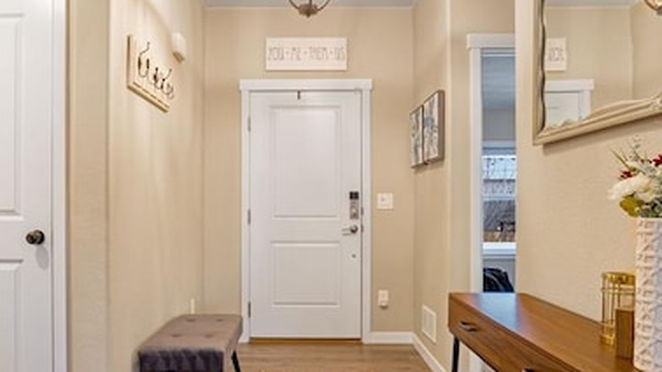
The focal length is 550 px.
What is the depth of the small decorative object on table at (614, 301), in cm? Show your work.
Edge pixels: (612, 270), (611, 345)
Real span: about 18.5 cm
Apparent span = sqrt((612 - 611)^2 + (345 - 270)^2) = 75 px
Depth = focal length * real span / apparent span = 550 * 18.5 / 75 = 135.7 cm
